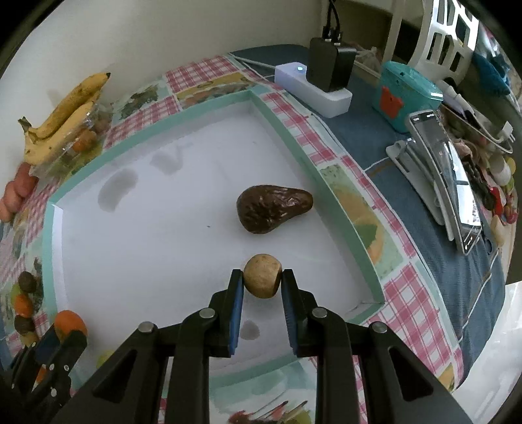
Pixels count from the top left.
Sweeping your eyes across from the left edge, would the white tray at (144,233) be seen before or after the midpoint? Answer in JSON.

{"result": "before"}

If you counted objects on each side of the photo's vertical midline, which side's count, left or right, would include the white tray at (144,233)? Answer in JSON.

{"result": "left"}

